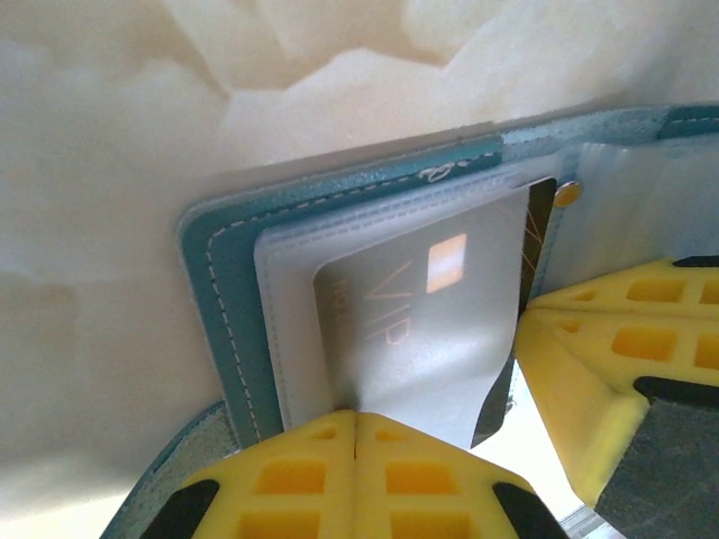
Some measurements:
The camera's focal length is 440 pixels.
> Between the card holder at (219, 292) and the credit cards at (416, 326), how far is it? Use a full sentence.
Measured point to point, the credit cards at (416, 326) and the card holder at (219, 292) are 4.0 cm apart.
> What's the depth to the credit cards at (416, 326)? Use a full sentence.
The distance from the camera to the credit cards at (416, 326) comes out to 8.9 cm.
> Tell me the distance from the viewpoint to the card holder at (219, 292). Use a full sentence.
The card holder at (219, 292) appears at a camera distance of 6.7 cm.
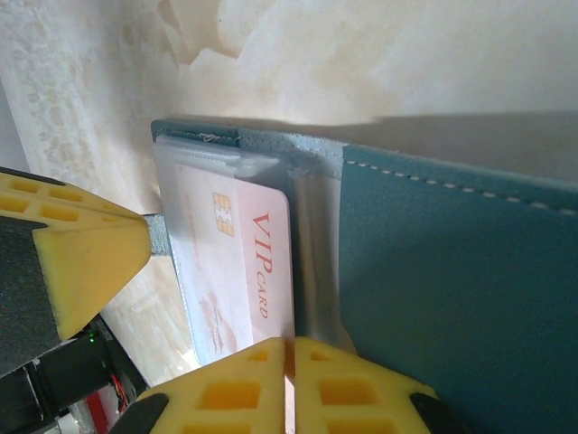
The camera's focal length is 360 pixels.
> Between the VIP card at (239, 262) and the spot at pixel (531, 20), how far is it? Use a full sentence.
Measured point to point, the spot at pixel (531, 20) and the VIP card at (239, 262) are 8.2 cm apart.
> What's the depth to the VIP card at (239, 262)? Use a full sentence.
The distance from the camera to the VIP card at (239, 262) comes out to 10.2 cm.
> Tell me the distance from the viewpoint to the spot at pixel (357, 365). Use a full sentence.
The spot at pixel (357, 365) appears at a camera distance of 7.4 cm.
